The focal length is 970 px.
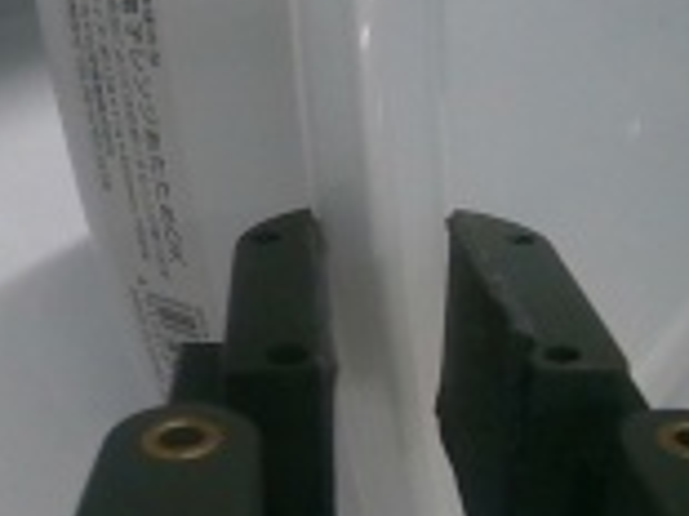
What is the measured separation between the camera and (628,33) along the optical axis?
6.47 inches

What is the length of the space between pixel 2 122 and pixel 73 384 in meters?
0.06

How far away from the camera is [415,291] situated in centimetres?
11.5

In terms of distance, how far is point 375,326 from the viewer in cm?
11.6

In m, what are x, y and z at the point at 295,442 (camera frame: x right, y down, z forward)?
(-0.004, 0.016, 0.082)

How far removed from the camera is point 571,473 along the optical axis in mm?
84

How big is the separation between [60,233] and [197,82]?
0.07 metres

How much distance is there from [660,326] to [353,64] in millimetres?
113

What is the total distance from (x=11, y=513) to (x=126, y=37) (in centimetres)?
7.8

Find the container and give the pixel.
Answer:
(446,122)

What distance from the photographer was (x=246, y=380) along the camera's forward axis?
0.08m

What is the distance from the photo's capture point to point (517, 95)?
149 mm

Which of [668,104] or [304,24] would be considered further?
[668,104]

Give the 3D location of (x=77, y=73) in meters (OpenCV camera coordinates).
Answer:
(-0.040, -0.027, 0.144)

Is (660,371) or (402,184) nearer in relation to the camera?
(402,184)

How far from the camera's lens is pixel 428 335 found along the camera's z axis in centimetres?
11.8

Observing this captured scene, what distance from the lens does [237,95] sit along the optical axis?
123mm

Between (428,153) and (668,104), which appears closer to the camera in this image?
(428,153)
